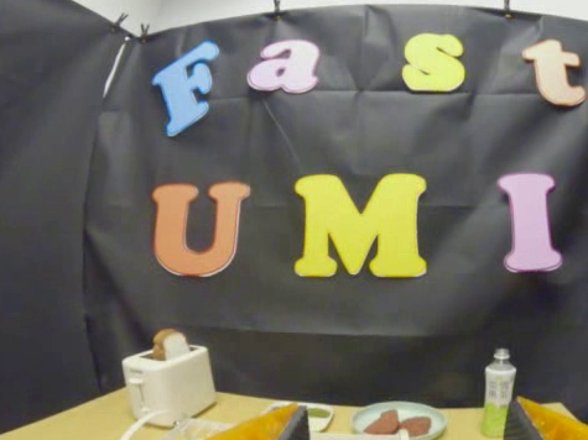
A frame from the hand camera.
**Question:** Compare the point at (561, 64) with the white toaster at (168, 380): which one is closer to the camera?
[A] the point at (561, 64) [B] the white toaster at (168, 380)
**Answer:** B

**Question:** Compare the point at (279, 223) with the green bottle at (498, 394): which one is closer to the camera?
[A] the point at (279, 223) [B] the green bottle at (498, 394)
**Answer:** B

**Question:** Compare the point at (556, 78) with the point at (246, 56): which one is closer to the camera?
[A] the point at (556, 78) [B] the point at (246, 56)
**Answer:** A

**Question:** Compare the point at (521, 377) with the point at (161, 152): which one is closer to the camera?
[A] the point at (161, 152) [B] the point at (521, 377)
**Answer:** B

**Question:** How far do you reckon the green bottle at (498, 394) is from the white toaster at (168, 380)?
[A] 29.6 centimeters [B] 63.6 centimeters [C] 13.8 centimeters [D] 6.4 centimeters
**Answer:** B

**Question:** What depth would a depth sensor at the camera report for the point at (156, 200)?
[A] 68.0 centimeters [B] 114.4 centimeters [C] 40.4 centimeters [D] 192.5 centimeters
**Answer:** B

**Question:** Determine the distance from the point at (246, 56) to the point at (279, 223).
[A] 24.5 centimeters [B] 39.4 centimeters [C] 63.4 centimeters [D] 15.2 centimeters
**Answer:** C

